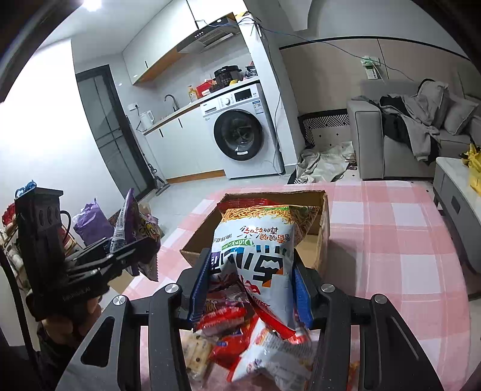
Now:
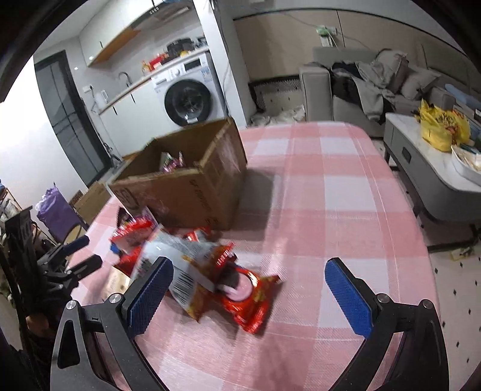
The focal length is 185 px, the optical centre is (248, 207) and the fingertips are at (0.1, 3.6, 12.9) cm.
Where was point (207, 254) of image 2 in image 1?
[316, 353]
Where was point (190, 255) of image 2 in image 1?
[305, 359]
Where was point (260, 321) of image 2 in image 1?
out of view
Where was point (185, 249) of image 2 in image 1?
[300, 354]
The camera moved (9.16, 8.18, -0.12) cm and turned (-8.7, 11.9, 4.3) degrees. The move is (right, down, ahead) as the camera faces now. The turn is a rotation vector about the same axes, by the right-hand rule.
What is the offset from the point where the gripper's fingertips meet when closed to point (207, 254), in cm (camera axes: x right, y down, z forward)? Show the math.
Same point in image 1: (316, 353)
Lens distortion: too large to triangulate
Depth by eye ≈ 18.5 cm
Right of the camera ≈ -4.3 cm
Down from the camera ≈ 4.9 cm
From the fingertips = (right, down, depth) − fingertips = (-4.3, 4.9, 18.5) − (0.1, 3.6, 12.9) = (-4.4, 1.3, 5.6) cm
Between the fingers? no
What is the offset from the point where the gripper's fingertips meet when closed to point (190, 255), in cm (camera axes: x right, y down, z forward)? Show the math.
Same point in image 1: (305, 359)
Lens distortion: too large to triangulate
Depth by eye ≈ 17.2 cm
Right of the camera ≈ -5.8 cm
Down from the camera ≈ 4.8 cm
From the fingertips = (right, down, depth) − fingertips = (-5.8, 4.8, 17.2) − (0.1, 3.6, 12.9) = (-5.9, 1.2, 4.3) cm
Between the fingers? no
